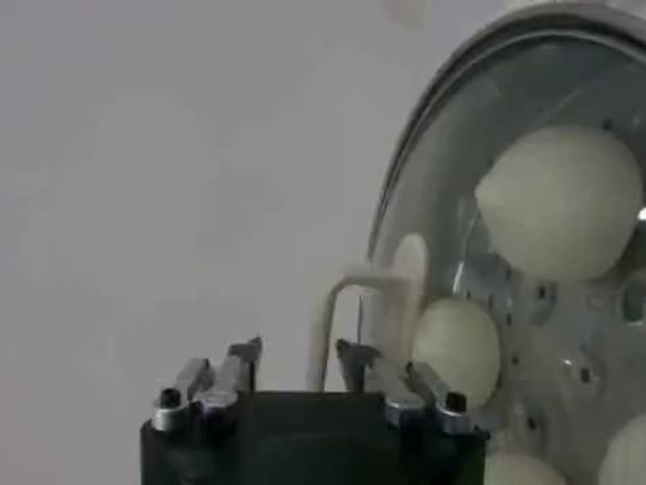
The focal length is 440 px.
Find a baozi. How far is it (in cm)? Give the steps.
Position in the image: (559, 199)
Opposite edges: (510, 148), (620, 258)
Span in the image = √((620 - 510)² + (258 - 148)²) = 156 px
Actual span ≈ 7.0 cm
Distance from the camera = focal length · actual span / span in the image = 440 · 7.0 / 156 = 19.7 cm
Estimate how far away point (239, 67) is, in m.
0.538
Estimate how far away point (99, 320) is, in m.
0.550
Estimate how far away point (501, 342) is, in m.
0.275
